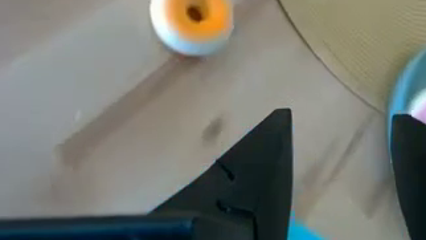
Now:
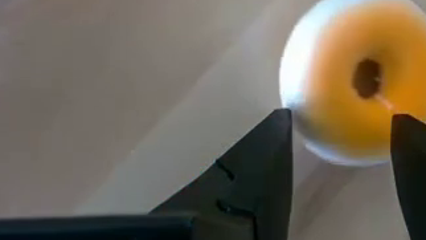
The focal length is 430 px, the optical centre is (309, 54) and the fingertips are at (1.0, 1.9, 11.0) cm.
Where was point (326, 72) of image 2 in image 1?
[172, 5]
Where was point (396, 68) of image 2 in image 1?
[205, 12]
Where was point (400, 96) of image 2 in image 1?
[211, 22]
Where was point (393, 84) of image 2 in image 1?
[207, 17]
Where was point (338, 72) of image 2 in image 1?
[178, 6]
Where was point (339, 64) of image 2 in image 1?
[179, 3]
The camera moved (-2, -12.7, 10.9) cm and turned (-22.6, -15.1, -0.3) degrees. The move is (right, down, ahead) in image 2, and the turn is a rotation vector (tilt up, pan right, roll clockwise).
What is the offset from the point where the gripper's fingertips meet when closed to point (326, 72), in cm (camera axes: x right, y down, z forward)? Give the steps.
In image 1: (172, 5)
Lens distortion: small
Without the rotation = (172, 5) rotated by (22.6, 15.1, 0.3) degrees = (282, -179)
Parallax in y = -179 - 72 = -251 px
Pixels from centre = -179 - 54 = -233 px
Depth = (focal length × move down - pixels from centre × move ahead) / parallax = (430 × (-12.7) - (-233) × 10.9) / (-251) = (-5461 - (-2539.7)) / (-251) = -2921.3 / (-251) = 11.6 cm
Right of the camera = (x - centre x) × depth / focal length = (326 - 309) × 11.6 / 430 = 0.5 cm
Down from the camera = (y - centre y) × depth / focal length = (72 - 54) × 11.6 / 430 = 0.5 cm
From the fingertips = (right, down, depth) - fingertips = (0.5, 0.5, 11.6) - (1.0, 1.9, 11.0) = (-0.5, -1.4, 0.6) cm
Between the fingers? maybe
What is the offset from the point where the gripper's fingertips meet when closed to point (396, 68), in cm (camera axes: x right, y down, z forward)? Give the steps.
In image 1: (205, 12)
Lens distortion: small
Without the rotation = (205, 12) rotated by (22.6, 15.1, 0.3) degrees = (317, -173)
Parallax in y = -173 - 68 = -241 px
Pixels from centre = -173 - 54 = -227 px
Depth = (focal length × move down - pixels from centre × move ahead) / parallax = (430 × (-12.7) - (-227) × 10.9) / (-241) = (-5461 - (-2474.3)) / (-241) = -2986.7 / (-241) = 12.4 cm
Right of the camera = (x - centre x) × depth / focal length = (396 - 309) × 12.4 / 430 = 2.5 cm
Down from the camera = (y - centre y) × depth / focal length = (68 - 54) × 12.4 / 430 = 0.4 cm
From the fingertips = (right, down, depth) - fingertips = (2.5, 0.4, 12.4) - (1.0, 1.9, 11.0) = (1.5, -1.5, 1.4) cm
Between the fingers? no
